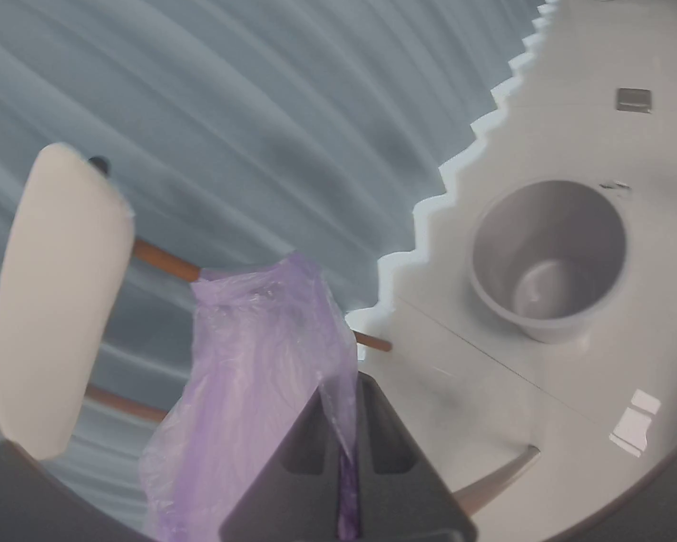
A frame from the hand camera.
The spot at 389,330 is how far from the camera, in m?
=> Approx. 0.688m
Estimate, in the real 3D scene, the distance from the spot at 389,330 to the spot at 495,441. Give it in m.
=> Approx. 0.388m
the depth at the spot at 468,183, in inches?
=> Approx. 27.3in
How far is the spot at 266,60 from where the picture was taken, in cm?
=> Approx. 42.9cm
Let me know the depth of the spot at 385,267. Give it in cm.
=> Approx. 78.9cm
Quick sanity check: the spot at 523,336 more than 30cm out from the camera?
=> Yep
